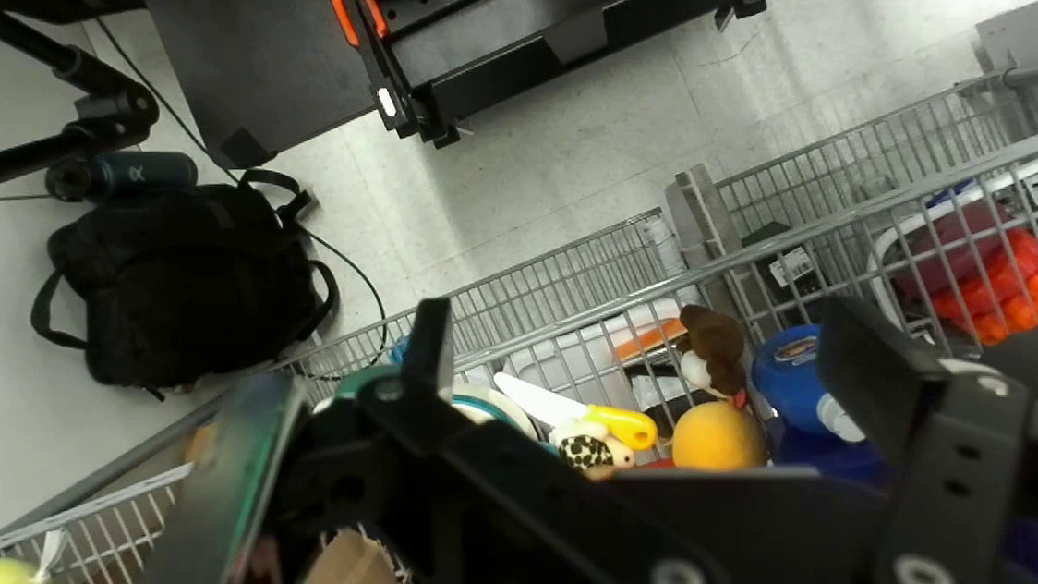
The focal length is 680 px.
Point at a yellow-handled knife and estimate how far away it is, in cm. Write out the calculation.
Pixel: (553, 409)
Opposite edges: (504, 393), (655, 436)
Apparent span = sqrt((655 - 504)^2 + (436 - 393)^2) = 157 px
Actual span: about 12.0 cm
Distance = focal length * actual span / apparent span = 680 * 12.0 / 157 = 52.0 cm
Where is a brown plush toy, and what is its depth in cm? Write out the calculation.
Pixel: (709, 346)
Opposite edges: (711, 310), (711, 393)
Apparent span = 393 - 310 = 83 px
Actual span: about 5.8 cm
Distance = focal length * actual span / apparent span = 680 * 5.8 / 83 = 47.5 cm
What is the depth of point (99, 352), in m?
0.99
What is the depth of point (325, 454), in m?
0.11
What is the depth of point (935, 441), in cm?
9.4
